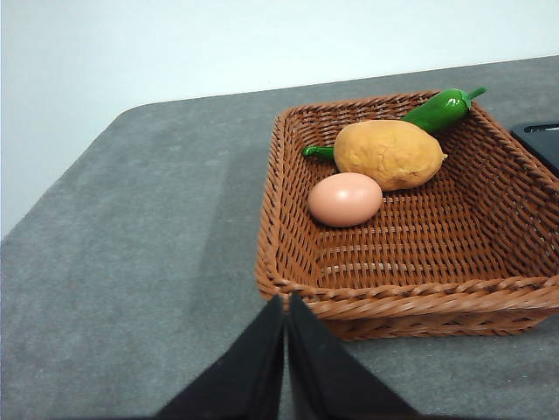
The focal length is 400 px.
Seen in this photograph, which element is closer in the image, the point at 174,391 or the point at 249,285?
the point at 174,391

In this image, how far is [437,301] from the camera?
19.0cm

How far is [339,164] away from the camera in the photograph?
0.35 metres

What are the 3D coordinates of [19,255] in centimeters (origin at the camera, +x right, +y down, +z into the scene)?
(-24.3, 4.1, 36.3)

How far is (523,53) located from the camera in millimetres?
700

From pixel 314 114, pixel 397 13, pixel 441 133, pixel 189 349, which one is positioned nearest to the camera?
pixel 189 349

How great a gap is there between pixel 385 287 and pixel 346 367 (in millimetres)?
124

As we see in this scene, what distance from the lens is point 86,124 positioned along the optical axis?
28.63 inches

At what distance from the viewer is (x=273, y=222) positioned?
255 mm

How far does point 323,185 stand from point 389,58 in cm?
47.4

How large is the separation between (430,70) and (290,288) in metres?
0.63

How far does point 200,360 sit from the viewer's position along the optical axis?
0.815ft

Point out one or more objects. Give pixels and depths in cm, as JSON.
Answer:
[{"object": "egg", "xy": [345, 198], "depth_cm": 30.6}, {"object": "orange-yellow lumpy fruit", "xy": [389, 155], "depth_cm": 32.6}, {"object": "green pepper", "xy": [436, 110], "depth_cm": 36.9}, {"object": "wicker basket", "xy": [392, 293], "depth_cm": 19.4}]

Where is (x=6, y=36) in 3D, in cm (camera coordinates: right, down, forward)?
(-45.5, -28.3, 64.2)

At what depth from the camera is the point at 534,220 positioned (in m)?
0.26

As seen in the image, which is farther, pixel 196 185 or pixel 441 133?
pixel 196 185

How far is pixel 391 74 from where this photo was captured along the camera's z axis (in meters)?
0.70

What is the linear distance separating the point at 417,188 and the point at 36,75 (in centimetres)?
66.5
